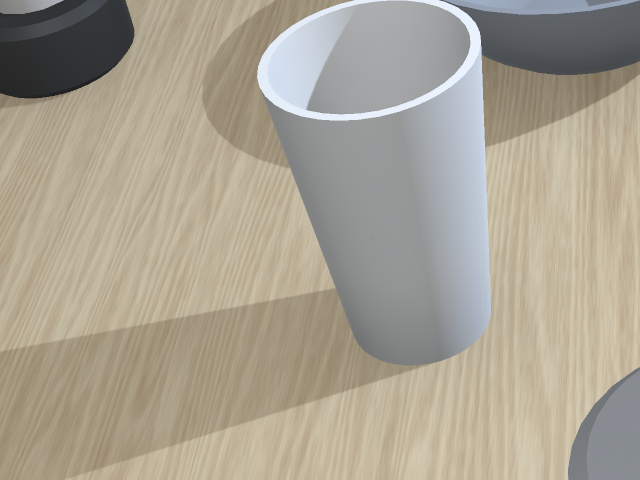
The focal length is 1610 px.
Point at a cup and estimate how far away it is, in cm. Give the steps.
Position in the image: (391, 167)
Endpoints: (297, 185), (485, 178)
Size in the image = √((485 - 297)² + (185 - 178)²) = 188 px
Real size ≈ 5.6 cm
Distance from the camera = focal length × real size / size in the image = 1610 × 5.6 / 188 = 48.0 cm
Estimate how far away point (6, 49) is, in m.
0.665
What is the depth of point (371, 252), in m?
0.477
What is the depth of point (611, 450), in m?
0.318
